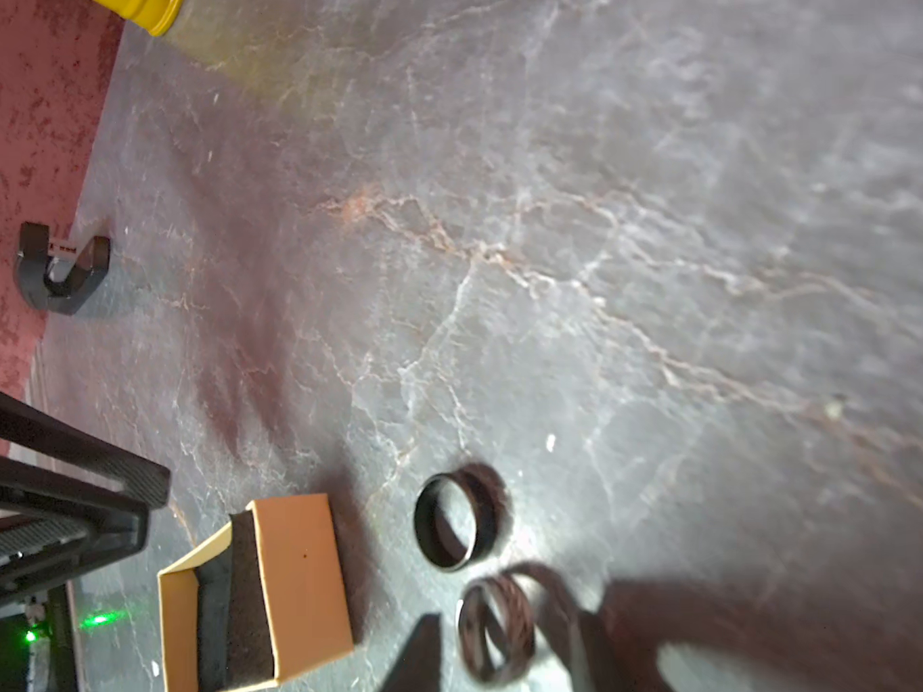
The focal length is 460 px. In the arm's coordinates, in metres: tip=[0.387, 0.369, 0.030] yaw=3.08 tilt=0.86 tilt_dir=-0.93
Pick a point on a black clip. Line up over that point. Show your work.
Black clip: pixel (61, 269)
Where the gripper would land: (514, 638)
Error right in the image ≈ -0.399 m
Error up in the image ≈ 0.167 m
Image right, in the arm's axes = (cos(yaw), sin(yaw)) = (cos(3.08), sin(3.08)) = (-0.998, 0.062)
Image up, in the arm's axes = (-sin(yaw), cos(yaw)) = (-0.062, -0.998)
Move = error right × image right + error up × image up = -0.399 × (-0.998, 0.062) + 0.167 × (-0.062, -0.998) = (0.388, -0.191) m
New position = tip + move = (0.387, 0.369) + (0.388, -0.191) = (0.775, 0.178) m
Distance to move = √(0.388² + (-0.191)²) = 0.432 m
Lined up before moving (within 0.02 m)? 0.432 ≥ 0.02, so no
